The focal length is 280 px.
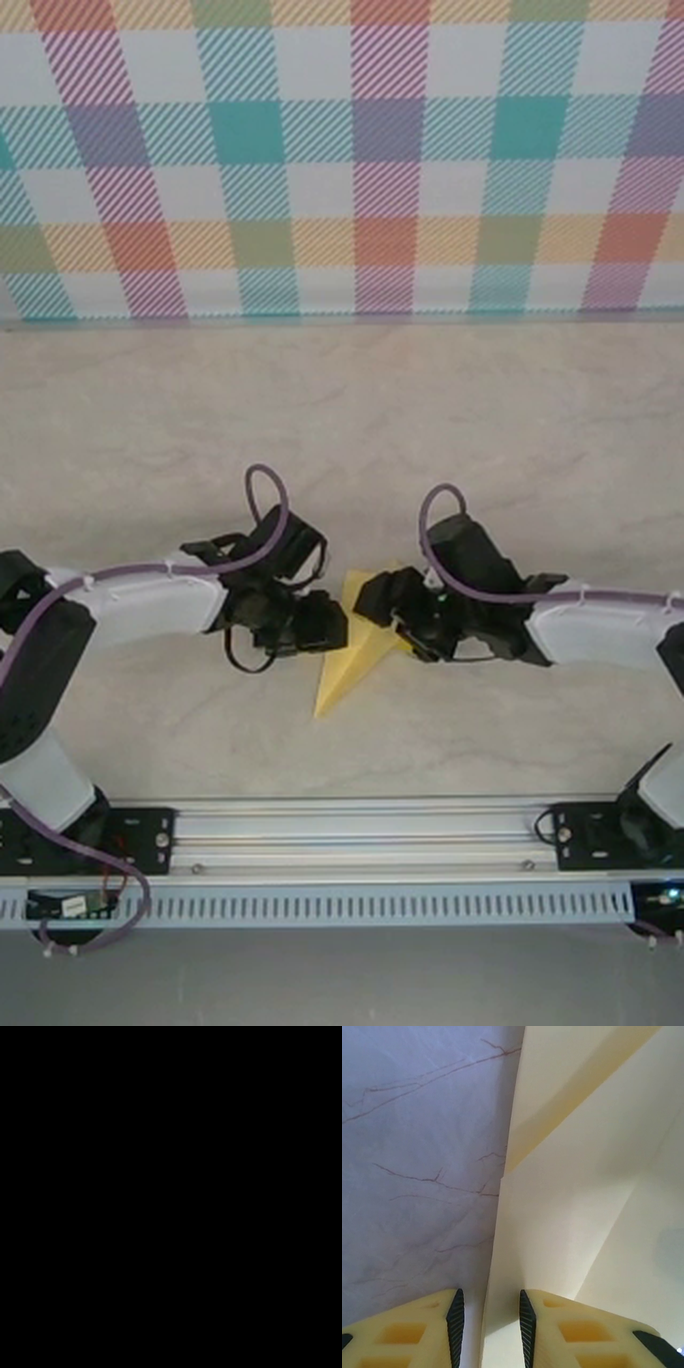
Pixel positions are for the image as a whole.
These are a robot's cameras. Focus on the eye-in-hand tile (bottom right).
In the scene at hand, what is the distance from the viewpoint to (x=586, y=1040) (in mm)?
85

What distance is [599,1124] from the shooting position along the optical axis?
0.096 m

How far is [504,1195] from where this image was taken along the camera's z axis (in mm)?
89

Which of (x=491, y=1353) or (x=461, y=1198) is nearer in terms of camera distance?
(x=461, y=1198)

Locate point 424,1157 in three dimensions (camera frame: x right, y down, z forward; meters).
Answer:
(-0.023, -0.010, 0.072)

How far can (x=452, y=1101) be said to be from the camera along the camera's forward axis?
2.84 inches

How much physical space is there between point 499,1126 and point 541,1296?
0.051m

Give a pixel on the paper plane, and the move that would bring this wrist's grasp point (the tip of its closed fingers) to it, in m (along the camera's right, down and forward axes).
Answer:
(607, 1183), offset (0.043, -0.040, 0.016)

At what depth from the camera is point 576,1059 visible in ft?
0.279

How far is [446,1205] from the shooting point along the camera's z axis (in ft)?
0.262

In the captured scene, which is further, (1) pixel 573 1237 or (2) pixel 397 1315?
(1) pixel 573 1237

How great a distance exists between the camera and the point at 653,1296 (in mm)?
169

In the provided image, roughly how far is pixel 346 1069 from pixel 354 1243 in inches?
1.64

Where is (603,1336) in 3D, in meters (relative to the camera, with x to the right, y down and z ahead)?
(0.021, 0.033, 0.067)

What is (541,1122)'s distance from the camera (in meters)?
0.086

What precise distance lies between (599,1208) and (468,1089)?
6.7 centimetres

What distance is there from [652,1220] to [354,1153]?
133 mm

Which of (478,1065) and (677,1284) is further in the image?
(677,1284)
